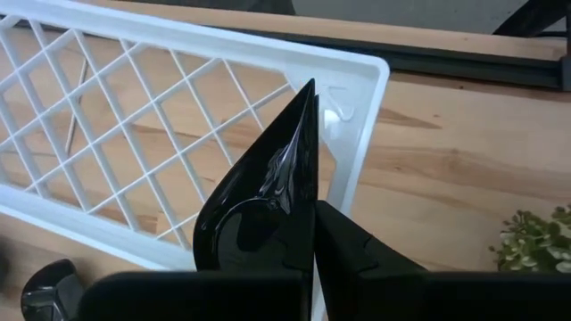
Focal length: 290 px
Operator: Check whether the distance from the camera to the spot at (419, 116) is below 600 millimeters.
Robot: yes
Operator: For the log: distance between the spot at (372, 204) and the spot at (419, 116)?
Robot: 94 millimeters
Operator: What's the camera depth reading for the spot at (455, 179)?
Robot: 269 millimeters
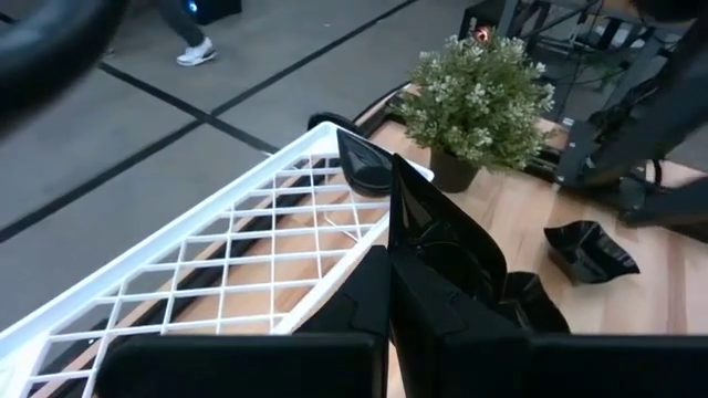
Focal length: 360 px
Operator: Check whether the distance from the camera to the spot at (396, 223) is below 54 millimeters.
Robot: no
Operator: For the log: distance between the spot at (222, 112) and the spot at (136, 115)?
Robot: 474 millimeters
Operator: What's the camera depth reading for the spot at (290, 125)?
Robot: 2017 millimeters
